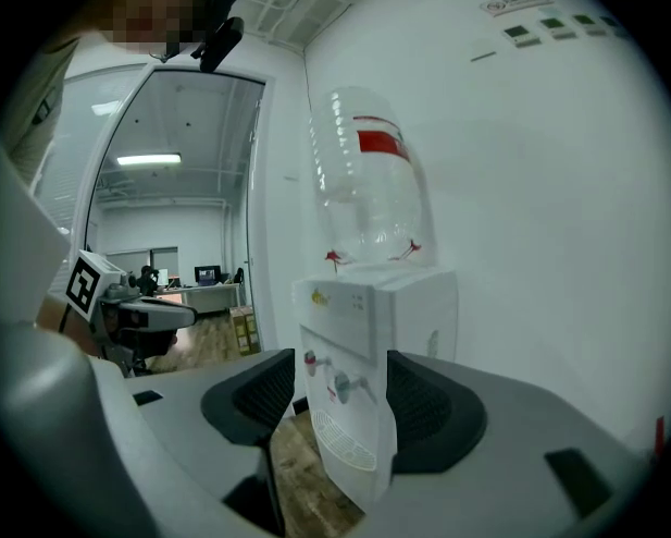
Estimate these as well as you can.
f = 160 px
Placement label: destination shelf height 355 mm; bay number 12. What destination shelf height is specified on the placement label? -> 355 mm
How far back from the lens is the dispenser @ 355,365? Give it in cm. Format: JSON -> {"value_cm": 27.1}
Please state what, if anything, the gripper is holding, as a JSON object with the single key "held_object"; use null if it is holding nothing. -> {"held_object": null}
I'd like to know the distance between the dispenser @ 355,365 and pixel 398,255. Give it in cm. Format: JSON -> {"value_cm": 22.6}
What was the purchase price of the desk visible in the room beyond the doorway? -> The purchase price of the desk cannot be determined from the photograph.
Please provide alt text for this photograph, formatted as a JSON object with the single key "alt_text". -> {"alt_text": "Fisheye view from a gripper in a white-walled room, with an office visible through a doorway."}
